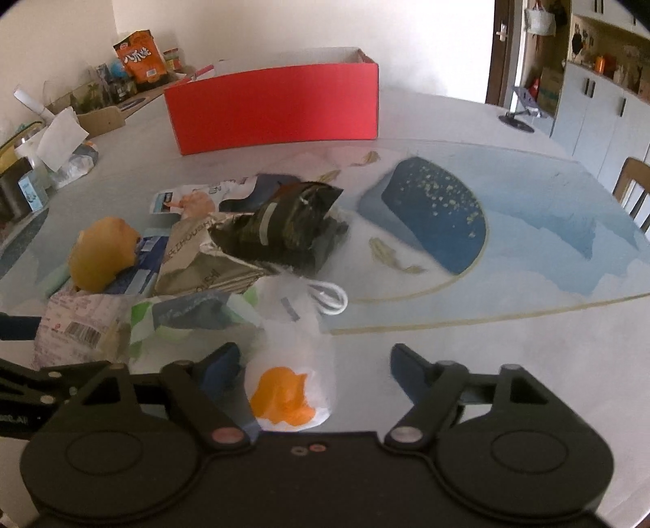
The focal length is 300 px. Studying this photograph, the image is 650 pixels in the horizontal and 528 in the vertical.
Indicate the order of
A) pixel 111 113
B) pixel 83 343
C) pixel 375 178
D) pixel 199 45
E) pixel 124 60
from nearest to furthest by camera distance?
1. pixel 83 343
2. pixel 375 178
3. pixel 111 113
4. pixel 124 60
5. pixel 199 45

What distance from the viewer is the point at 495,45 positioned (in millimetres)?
1896

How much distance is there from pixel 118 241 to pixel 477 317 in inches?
10.29

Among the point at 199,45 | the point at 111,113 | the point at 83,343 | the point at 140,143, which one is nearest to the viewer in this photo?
the point at 83,343

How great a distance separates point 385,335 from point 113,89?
1232 millimetres

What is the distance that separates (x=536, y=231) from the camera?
0.238 meters

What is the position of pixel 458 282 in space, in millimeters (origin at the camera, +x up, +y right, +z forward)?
(-4, 101, 203)

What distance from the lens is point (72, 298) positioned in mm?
154

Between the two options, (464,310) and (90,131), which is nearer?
(464,310)

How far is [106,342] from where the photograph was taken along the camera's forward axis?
0.146m

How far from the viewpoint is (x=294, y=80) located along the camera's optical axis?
0.306m

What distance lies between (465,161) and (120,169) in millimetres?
514

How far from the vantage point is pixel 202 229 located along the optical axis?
0.186m

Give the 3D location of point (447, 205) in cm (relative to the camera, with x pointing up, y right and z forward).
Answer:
(6.9, 12.3, 26.6)

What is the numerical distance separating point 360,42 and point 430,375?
4.261ft

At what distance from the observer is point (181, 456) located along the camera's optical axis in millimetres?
46

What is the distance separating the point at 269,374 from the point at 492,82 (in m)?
3.392

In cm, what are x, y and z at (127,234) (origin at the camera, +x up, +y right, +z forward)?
(3.3, -14.7, 19.8)

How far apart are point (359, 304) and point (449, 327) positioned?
0.062m

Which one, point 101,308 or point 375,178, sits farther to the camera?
point 375,178

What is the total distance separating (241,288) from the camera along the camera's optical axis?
7.05 inches

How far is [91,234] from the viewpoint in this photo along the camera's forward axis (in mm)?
182

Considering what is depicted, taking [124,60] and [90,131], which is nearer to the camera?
[90,131]
